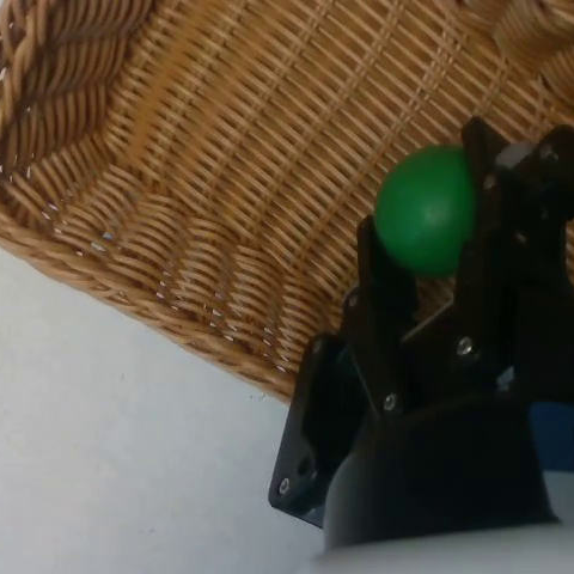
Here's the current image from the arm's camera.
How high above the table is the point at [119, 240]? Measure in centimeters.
About 4.1 cm.

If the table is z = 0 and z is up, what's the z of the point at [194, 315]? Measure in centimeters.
About 5.5 cm.

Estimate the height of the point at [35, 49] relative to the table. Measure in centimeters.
About 6.0 cm.

